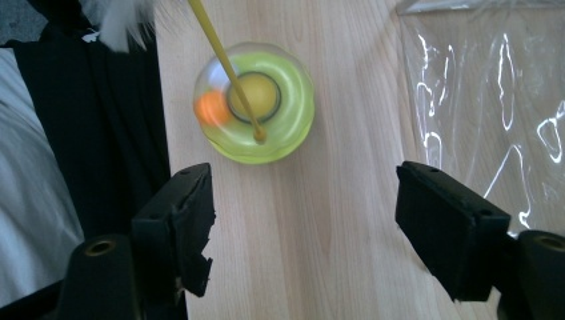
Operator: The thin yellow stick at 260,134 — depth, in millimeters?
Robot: 192 mm
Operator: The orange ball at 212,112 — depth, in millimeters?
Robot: 196 mm
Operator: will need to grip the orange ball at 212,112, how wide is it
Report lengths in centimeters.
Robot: 2 cm
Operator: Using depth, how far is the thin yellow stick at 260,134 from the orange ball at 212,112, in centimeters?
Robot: 4 cm
